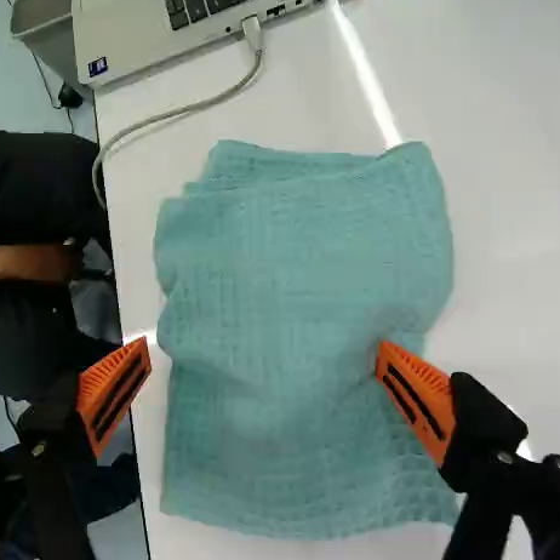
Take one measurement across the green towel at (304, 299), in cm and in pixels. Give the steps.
Physical span ≈ 23.2 cm
Endpoints: (301, 153), (309, 538)
Apparent span = sqrt((309 - 301)^2 + (538 - 153)^2) = 385 px
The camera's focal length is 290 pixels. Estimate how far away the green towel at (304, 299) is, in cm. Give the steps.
Distance from the camera = focal length * physical span / apparent span = 290 * 23.2 / 385 = 17.5 cm
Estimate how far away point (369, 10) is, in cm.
23.8
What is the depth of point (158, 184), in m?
0.234
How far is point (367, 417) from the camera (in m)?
0.158
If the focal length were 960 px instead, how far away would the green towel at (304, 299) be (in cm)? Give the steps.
Distance from the camera = focal length * physical span / apparent span = 960 * 23.2 / 385 = 57.8 cm
